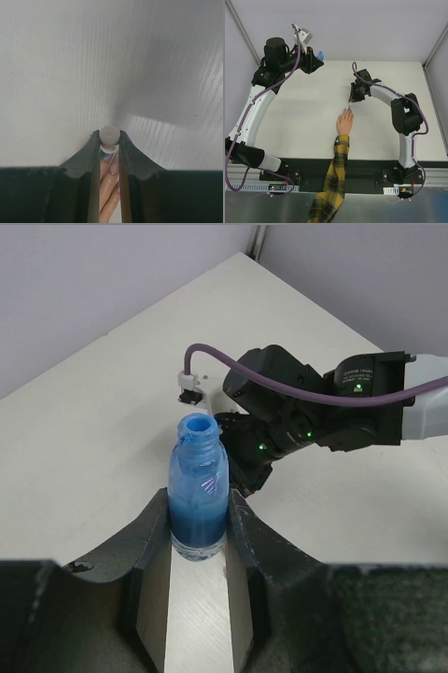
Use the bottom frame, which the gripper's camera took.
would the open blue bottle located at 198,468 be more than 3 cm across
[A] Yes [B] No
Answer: B
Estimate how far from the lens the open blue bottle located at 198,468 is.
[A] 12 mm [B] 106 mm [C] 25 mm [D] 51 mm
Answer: B
